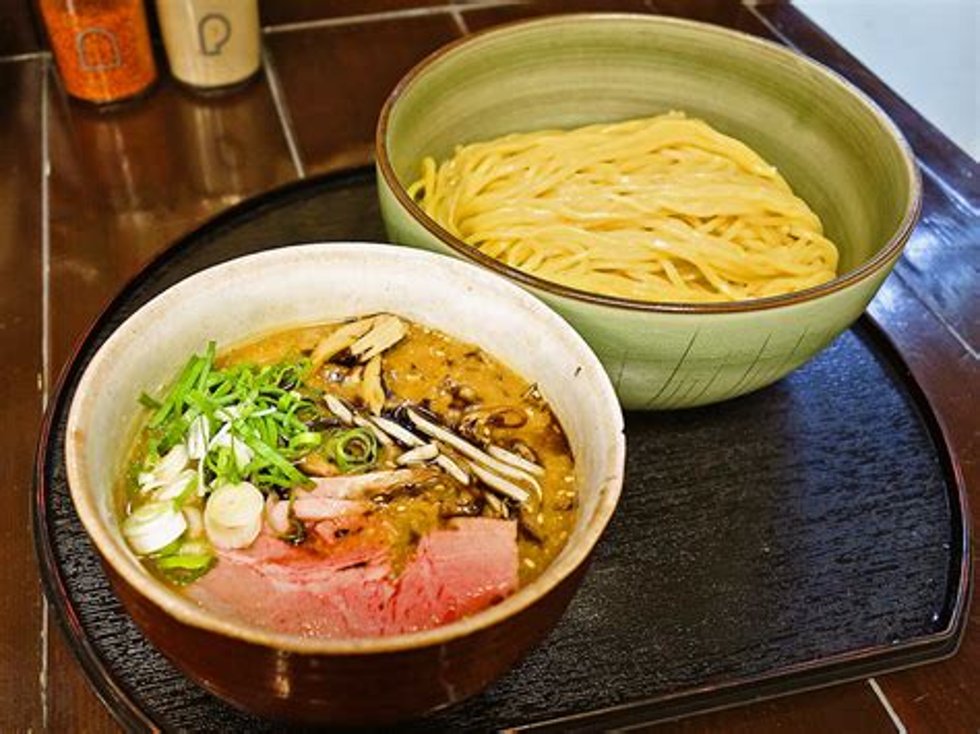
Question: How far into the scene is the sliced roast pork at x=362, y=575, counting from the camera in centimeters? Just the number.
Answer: 40

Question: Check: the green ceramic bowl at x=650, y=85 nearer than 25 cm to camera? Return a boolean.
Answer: false

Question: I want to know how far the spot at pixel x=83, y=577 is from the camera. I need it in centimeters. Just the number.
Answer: 43

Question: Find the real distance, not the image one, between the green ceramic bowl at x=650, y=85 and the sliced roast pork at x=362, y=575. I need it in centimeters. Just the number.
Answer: 25

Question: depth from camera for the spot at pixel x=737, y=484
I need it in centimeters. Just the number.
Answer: 48

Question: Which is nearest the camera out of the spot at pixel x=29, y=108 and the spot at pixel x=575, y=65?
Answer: spot at pixel x=575, y=65

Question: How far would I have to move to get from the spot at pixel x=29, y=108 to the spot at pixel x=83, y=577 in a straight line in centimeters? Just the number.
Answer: 30

